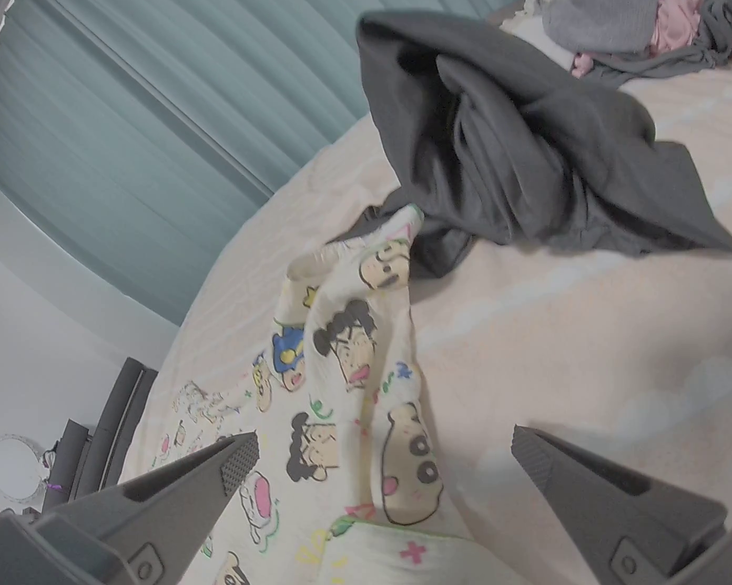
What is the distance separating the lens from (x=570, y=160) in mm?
95

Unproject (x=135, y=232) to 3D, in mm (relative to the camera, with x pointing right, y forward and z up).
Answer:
(-1559, 1503, 412)

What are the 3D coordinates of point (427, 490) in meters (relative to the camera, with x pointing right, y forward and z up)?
(0.025, 0.093, -0.080)

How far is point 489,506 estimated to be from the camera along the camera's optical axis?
0.083 metres

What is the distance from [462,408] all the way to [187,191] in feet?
5.675

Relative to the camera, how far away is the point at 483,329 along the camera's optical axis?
13.3 cm

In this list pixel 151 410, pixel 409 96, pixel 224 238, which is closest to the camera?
pixel 409 96

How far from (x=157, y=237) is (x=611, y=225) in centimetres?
211.0

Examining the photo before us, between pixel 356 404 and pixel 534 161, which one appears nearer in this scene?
pixel 534 161

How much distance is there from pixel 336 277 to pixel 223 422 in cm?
22.0

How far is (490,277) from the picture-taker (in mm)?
150

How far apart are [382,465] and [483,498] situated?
0.045 m

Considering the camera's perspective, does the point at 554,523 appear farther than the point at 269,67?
No

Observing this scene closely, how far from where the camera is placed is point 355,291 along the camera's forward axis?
0.540 feet

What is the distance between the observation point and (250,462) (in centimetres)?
8.5

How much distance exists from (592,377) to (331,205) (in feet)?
1.368

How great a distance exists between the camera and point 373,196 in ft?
1.038

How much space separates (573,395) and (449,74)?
0.480 feet

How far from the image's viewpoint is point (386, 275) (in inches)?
5.92

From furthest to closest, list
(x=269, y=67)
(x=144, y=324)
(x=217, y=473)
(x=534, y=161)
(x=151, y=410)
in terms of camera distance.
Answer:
(x=144, y=324) > (x=269, y=67) > (x=151, y=410) > (x=534, y=161) > (x=217, y=473)

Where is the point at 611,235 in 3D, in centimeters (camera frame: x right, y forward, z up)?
(11.6, 9.9, 2.8)

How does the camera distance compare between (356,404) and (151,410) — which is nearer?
(356,404)

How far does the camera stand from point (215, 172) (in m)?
1.273
